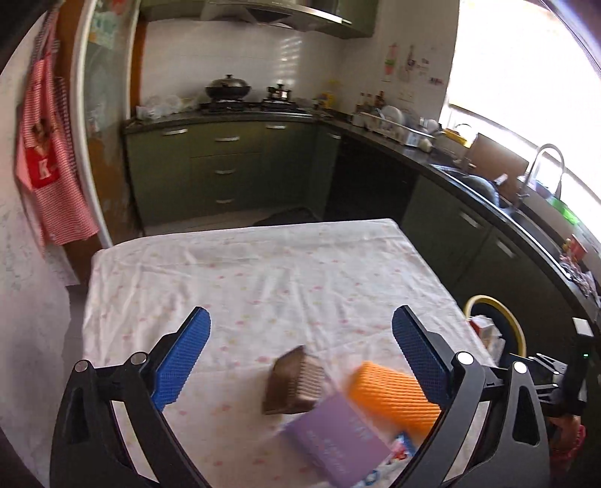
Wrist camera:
1. how far away is pixel (x=214, y=123) from the camera in this shot
Use inches. A rough figure will do. Tell me briefly.
Pixel (x=214, y=123) has a depth from the camera of 46 inches.
2. the depth at pixel (x=306, y=162) in inches? A rough figure will do. Tell me briefly.
Along the camera's viewing axis, pixel (x=306, y=162) is 64 inches out.
3. So how far away from us is pixel (x=394, y=128) in this picture in inches? A rough figure will do. Answer in a sentence.
Relative to the camera, pixel (x=394, y=128) sits at a depth of 47 inches.
4. If you measured from the camera, would pixel (x=367, y=89) or pixel (x=367, y=256) be closer? Tell me briefly.
Depth-wise, of pixel (x=367, y=89) and pixel (x=367, y=256), the nearer is pixel (x=367, y=256).
5. Estimate the distance between the camera and pixel (x=254, y=362). Use inches. A rough figure will do. Tell me briefly.
From the lens, pixel (x=254, y=362) is about 10 inches away.
6. Please report the distance between the lens and pixel (x=461, y=262). Use inches. A rough figure will do. Answer in a sentence.
Relative to the camera, pixel (x=461, y=262) sits at a depth of 31 inches.
7. Please estimate how far pixel (x=367, y=256) lies from pixel (x=367, y=89). Use inches. A rough figure will do. Answer in a sentence.
Measured in 3D, the distance from pixel (x=367, y=256) to pixel (x=367, y=89) is 69 inches.
8. Find the distance between pixel (x=461, y=262) and pixel (x=306, y=162). Use inches. A rough figure will do. Answer in a sentence.
The real-world distance between pixel (x=461, y=262) and pixel (x=306, y=162) is approximately 49 inches.
